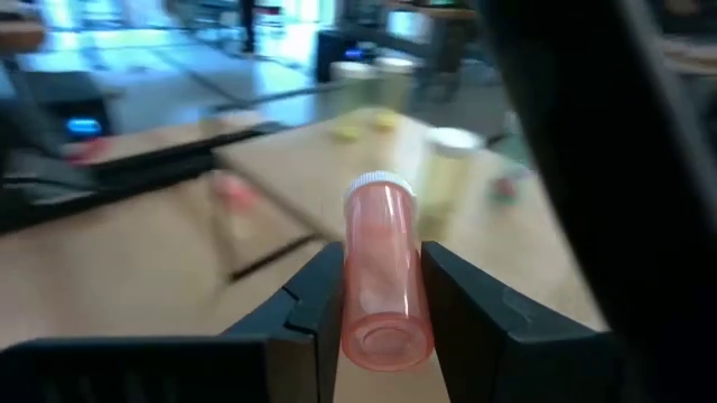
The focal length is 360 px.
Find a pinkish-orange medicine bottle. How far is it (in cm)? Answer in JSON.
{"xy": [387, 334], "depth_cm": 8.4}
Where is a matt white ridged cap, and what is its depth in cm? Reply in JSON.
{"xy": [379, 177], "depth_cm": 12.4}
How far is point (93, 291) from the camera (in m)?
0.328
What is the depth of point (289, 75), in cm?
353.4
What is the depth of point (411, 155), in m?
0.307
